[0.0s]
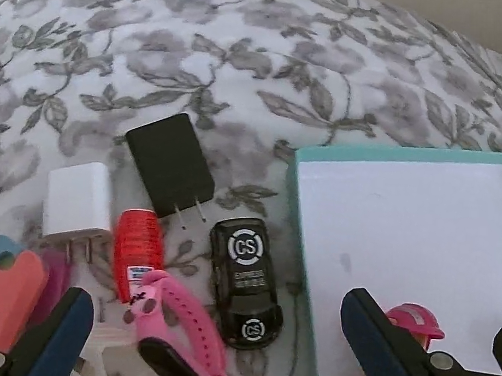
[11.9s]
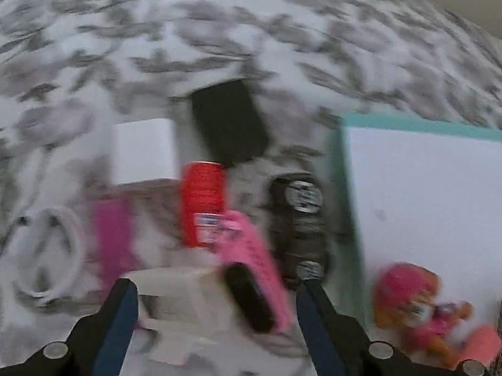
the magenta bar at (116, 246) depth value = 7 inches.
